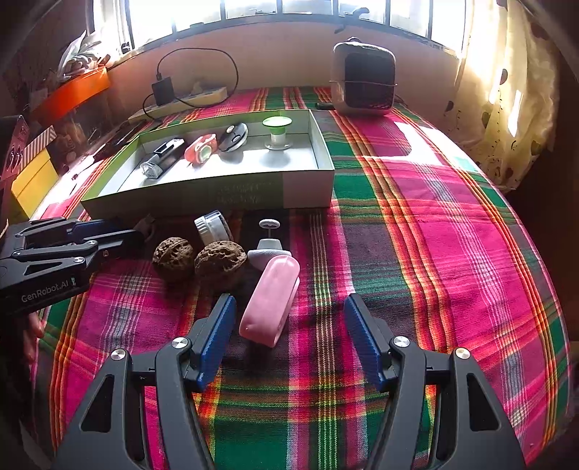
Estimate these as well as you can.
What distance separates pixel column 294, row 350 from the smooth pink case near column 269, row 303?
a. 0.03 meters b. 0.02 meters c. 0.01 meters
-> a
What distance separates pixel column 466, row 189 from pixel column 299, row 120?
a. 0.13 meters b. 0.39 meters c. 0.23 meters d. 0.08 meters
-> c
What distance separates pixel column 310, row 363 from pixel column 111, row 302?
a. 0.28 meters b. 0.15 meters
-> b
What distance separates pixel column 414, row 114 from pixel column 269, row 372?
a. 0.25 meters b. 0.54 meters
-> b
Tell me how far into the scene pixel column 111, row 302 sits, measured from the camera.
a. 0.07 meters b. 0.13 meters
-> b
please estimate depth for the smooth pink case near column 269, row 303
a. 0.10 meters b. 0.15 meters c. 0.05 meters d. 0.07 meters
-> a
